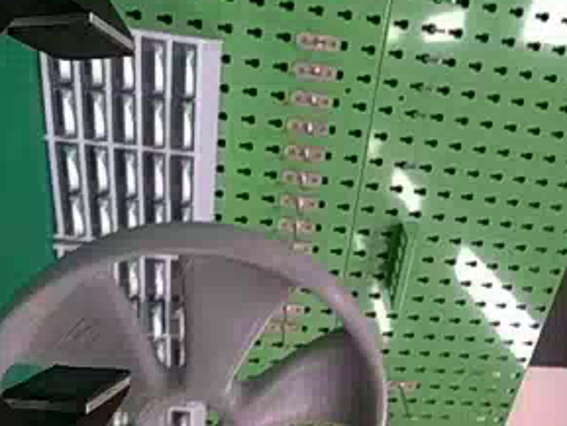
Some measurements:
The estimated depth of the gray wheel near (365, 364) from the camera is 310 millimetres.
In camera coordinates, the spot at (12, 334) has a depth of 298 millimetres.
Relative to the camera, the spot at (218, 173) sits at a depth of 829 millimetres.
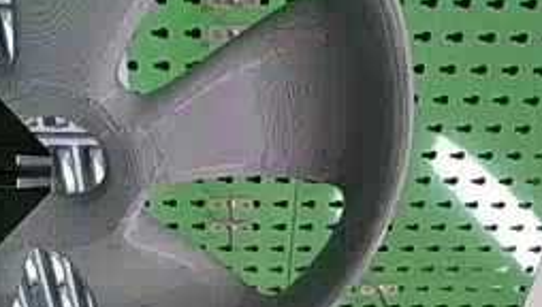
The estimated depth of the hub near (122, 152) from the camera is 175 millimetres.
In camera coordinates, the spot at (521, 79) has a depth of 766 millimetres.
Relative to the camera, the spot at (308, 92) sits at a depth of 202 millimetres.
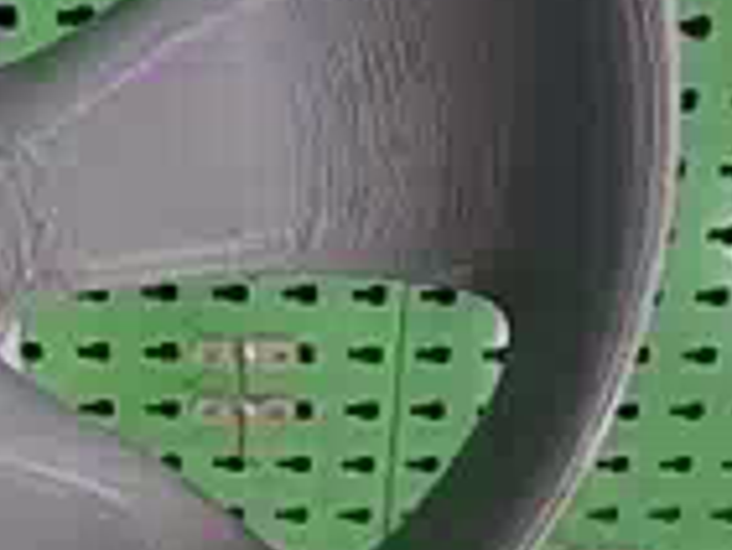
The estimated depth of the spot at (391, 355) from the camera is 836 millimetres.
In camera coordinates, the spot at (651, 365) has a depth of 862 millimetres.
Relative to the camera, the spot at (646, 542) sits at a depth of 939 millimetres.
